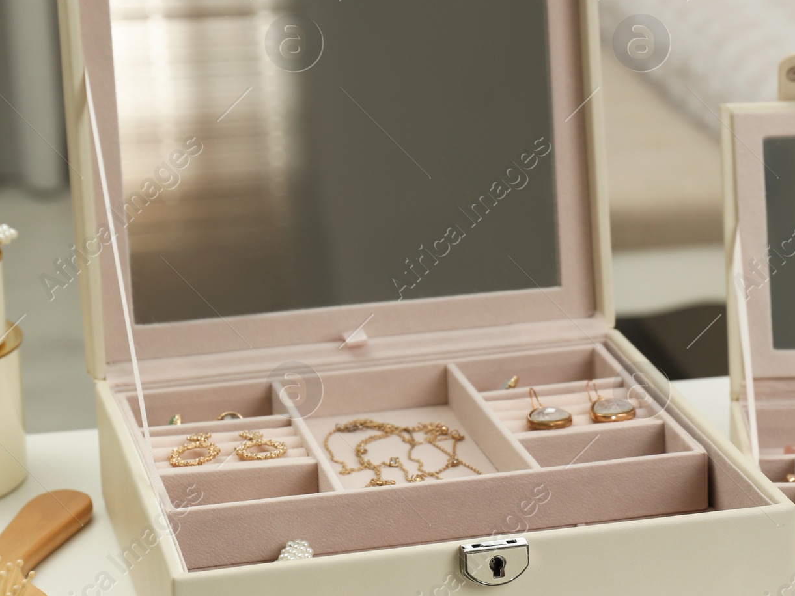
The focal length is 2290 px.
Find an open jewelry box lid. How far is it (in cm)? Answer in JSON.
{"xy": [333, 86], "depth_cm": 103.9}
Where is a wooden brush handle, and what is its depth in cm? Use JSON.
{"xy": [43, 526], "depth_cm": 95.1}
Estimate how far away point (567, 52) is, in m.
1.04
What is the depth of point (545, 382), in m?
1.03
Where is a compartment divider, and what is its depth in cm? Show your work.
Location: (486, 425)
Opposite edges: (447, 364), (522, 470)
Size in the image = √((522 − 447)² + (470 − 364)²) = 130 px
Physical size ≈ 5.6 cm
Distance from the camera = focal length × physical size / size in the image = 2290 × 5.6 / 130 = 98.6 cm
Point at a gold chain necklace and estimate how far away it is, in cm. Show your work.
Location: (394, 460)
Opposite edges: (324, 447), (477, 467)
Size in the image = √((477 − 324)² + (467 − 447)²) = 154 px
Physical size ≈ 6.8 cm
Distance from the camera = focal length × physical size / size in the image = 2290 × 6.8 / 154 = 101.1 cm
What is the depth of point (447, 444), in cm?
99.8
